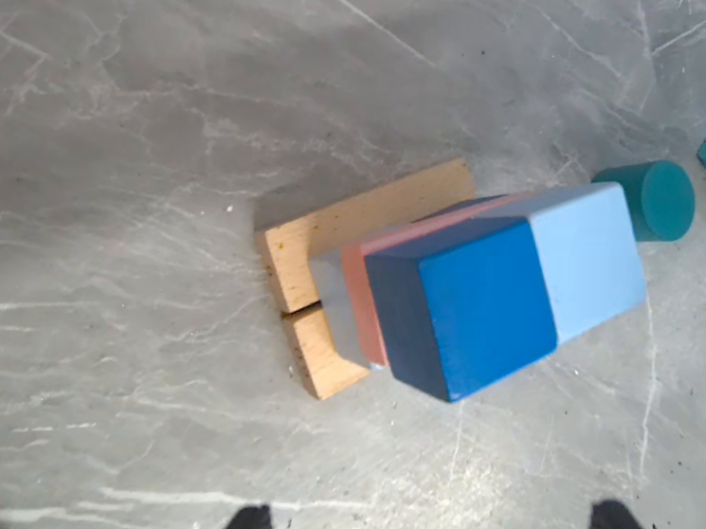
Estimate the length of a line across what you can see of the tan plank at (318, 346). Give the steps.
Real span ≈ 2.7 cm
Edge pixels: (298, 312), (344, 388)
Span in pixels = sqrt((344 - 298)^2 + (388 - 312)^2) = 89 px
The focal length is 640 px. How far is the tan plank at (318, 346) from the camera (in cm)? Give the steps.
Depth = focal length * real span / span in pixels = 640 * 2.7 / 89 = 19.4 cm
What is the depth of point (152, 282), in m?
0.189
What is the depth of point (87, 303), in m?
0.181
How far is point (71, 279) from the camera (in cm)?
18.0
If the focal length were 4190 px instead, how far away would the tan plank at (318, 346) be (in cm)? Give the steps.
Depth = focal length * real span / span in pixels = 4190 * 2.7 / 89 = 127.1 cm
